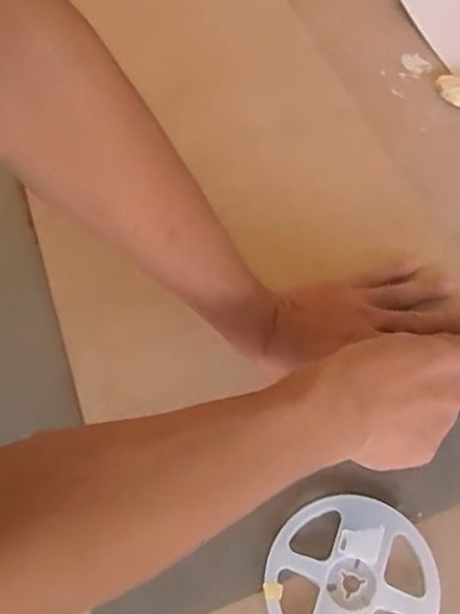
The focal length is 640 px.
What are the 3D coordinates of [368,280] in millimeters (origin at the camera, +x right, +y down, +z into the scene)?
(123, -24, 560)

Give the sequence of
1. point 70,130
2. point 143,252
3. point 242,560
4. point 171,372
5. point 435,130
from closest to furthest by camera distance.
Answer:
point 70,130
point 143,252
point 242,560
point 171,372
point 435,130

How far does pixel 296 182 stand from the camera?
2.130 ft

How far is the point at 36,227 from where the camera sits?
25.50 inches

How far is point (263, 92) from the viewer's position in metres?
0.720

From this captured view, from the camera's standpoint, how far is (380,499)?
49.4cm

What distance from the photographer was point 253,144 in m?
0.682

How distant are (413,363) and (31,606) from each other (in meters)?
0.271

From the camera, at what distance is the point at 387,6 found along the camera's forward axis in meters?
0.801

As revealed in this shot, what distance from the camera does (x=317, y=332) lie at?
0.512 m

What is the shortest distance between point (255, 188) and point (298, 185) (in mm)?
44

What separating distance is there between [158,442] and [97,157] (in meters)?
0.165

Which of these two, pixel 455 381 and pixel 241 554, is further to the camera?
pixel 241 554

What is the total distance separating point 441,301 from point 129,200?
297 millimetres

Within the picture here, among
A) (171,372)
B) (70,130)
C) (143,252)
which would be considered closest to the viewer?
(70,130)

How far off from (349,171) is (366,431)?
32.1 cm

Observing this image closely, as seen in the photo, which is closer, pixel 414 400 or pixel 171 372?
pixel 414 400

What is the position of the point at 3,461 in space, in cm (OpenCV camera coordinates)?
(-10.8, 7.4, 31.6)

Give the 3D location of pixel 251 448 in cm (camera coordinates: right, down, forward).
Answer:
(1.2, 7.9, 35.8)

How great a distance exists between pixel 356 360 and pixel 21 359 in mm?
343

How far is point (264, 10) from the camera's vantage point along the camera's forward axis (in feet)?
2.638

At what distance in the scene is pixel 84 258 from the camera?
607 millimetres

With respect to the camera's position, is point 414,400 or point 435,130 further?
point 435,130
